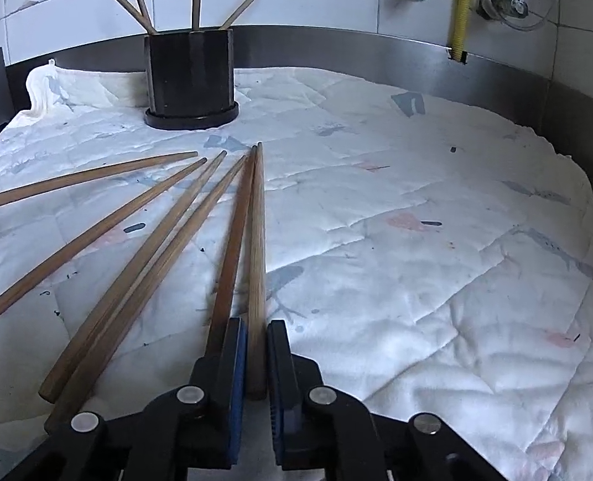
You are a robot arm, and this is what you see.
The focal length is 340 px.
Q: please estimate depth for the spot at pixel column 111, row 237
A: Relative to the camera, the spot at pixel column 111, row 237 sits at a depth of 17.5 cm.
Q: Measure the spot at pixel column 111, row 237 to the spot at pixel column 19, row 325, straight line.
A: The segment joining the spot at pixel column 111, row 237 and the spot at pixel column 19, row 325 has a length of 7.7 cm.
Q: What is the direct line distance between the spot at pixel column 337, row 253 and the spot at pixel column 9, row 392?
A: The direct distance between the spot at pixel column 337, row 253 and the spot at pixel column 9, row 392 works out to 16.8 cm.
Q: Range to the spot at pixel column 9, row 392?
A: The spot at pixel column 9, row 392 lies at roughly 8.6 cm from the camera.
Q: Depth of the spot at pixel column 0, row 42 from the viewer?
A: The depth at the spot at pixel column 0, row 42 is 38.0 cm.
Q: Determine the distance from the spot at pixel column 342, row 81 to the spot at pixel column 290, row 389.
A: In the real scene, the spot at pixel column 342, row 81 and the spot at pixel column 290, row 389 are separated by 42.6 cm, point to point.
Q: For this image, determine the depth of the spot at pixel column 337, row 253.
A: The depth at the spot at pixel column 337, row 253 is 17.6 cm.
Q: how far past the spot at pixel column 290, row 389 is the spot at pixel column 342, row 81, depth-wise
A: The depth of the spot at pixel column 342, row 81 exceeds that of the spot at pixel column 290, row 389 by 33.6 cm.
